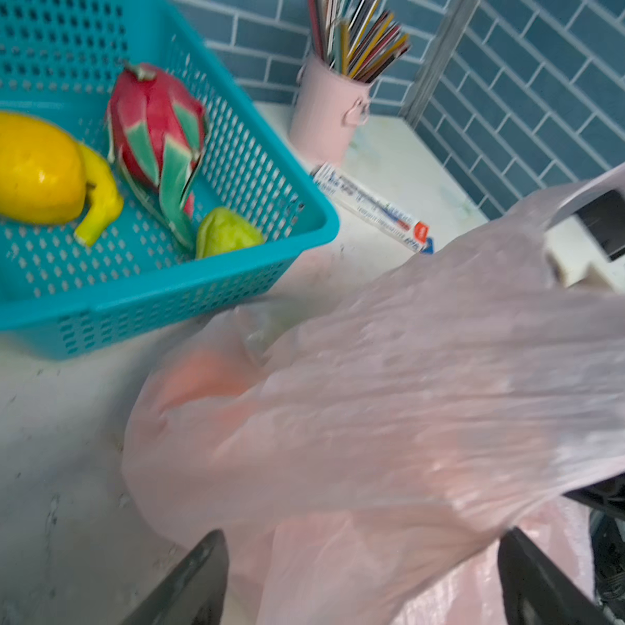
For the green fruit at (229, 233), what's the left/right correction for the gripper? Use inches. Just the number. Count left as positive.
+4.3
How far do I need to slide sideways to line up with the yellow round fruit at (21, 157)? Use inches. Just the number. Positive means left.
+9.3
How deep is the green fruit at (229, 233) relative to the fingertips, in the gripper's pointing direction? Use inches. Just the number.
9.6
Tell the distance of the fingers tips to the dragon fruit at (156, 122). Use inches. Just the number.
14.7
how much further forward from the jaw tips to the yellow round fruit at (21, 157)
Use inches. Just the number.
8.6
up or down in the cam view to aim at the yellow round fruit at (21, 157)
up
need the TCP aimed at the green fruit at (229, 233), camera frame up or down?
up
